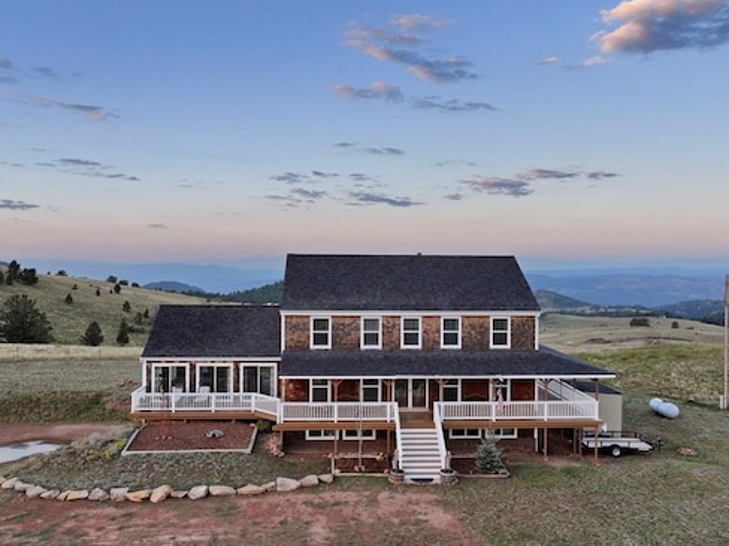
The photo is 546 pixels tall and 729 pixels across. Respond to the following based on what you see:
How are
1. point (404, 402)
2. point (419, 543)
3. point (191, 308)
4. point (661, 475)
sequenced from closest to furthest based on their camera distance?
point (419, 543)
point (661, 475)
point (404, 402)
point (191, 308)

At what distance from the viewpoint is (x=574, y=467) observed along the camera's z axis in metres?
21.3

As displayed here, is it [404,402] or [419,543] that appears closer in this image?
[419,543]

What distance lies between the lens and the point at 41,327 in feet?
173

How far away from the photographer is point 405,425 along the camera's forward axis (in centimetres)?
2267

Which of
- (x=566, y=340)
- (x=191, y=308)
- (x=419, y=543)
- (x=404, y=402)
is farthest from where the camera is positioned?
(x=566, y=340)

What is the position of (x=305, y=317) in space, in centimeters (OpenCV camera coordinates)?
(-260, 197, 2556)

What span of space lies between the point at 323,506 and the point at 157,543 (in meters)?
4.88

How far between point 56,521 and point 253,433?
860 cm

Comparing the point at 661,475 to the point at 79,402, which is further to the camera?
the point at 79,402

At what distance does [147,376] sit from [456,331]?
14.0 metres

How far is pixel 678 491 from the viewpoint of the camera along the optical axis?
62.0 feet

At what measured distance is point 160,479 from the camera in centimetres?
1988

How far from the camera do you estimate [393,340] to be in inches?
1013

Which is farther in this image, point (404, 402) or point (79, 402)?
point (79, 402)

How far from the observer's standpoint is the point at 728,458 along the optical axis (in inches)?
899

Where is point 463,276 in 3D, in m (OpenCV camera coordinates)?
(4.79, 0.20, 27.85)

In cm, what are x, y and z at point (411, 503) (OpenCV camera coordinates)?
(147, 722, 1807)

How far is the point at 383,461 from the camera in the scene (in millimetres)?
22108

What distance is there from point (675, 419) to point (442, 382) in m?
13.6

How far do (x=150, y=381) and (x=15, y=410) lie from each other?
33.5 ft

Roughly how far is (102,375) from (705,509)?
112 ft

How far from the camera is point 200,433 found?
955 inches
